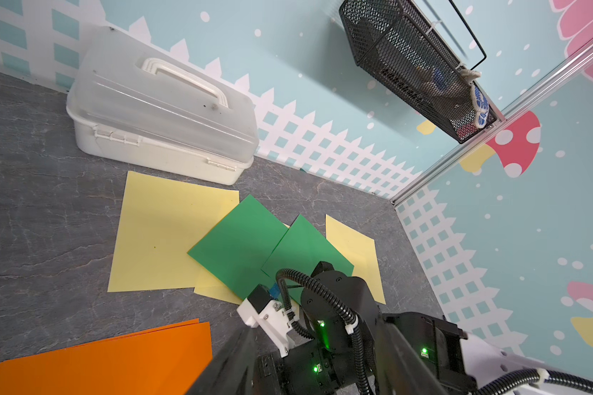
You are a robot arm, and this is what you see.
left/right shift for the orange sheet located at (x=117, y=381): Left by 0.22 meters.
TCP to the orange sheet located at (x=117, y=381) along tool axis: 0.09 meters.
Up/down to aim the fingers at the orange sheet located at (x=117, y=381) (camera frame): Down.
